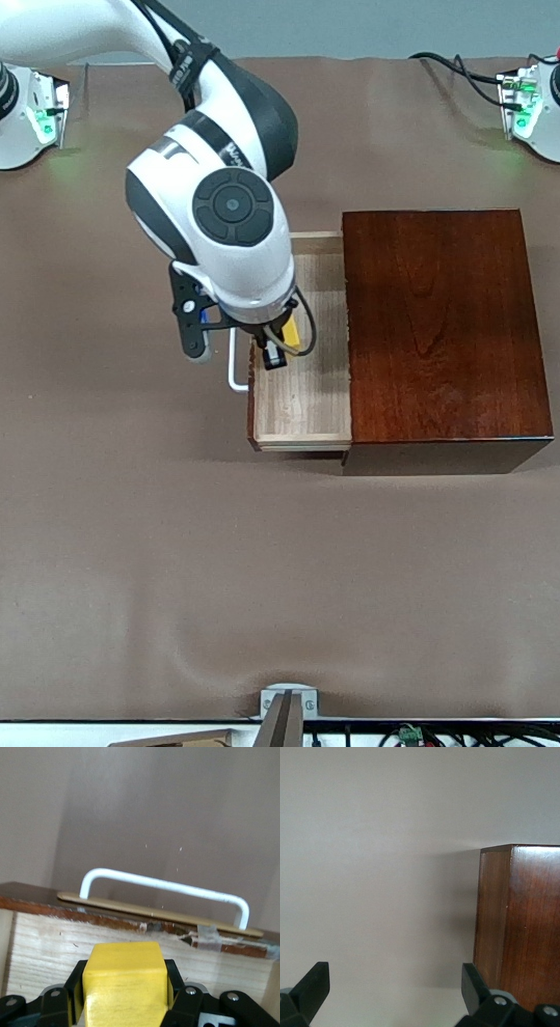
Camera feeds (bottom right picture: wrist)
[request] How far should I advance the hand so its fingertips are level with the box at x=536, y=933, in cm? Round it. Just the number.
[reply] 25
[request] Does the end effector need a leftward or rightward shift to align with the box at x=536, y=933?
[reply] right
